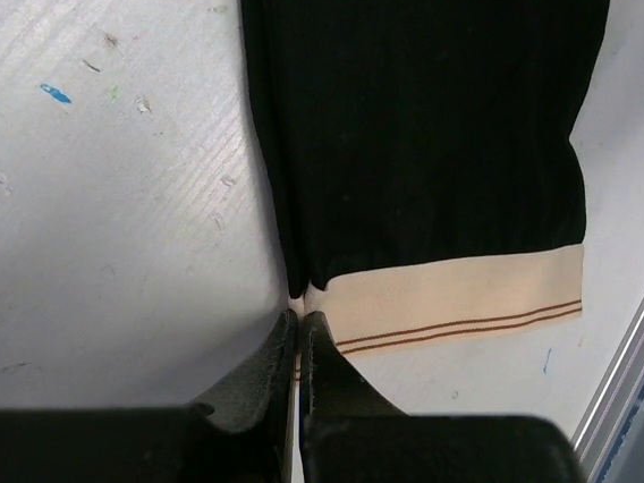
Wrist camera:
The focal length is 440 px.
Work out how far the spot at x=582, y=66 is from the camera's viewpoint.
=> 20.7 cm
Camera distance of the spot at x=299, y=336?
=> 12.4 cm
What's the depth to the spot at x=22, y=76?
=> 9.9 cm
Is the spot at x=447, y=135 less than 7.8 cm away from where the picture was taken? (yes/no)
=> no
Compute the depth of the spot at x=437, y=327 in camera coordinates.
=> 18.0 cm
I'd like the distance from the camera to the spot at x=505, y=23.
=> 17.2 cm
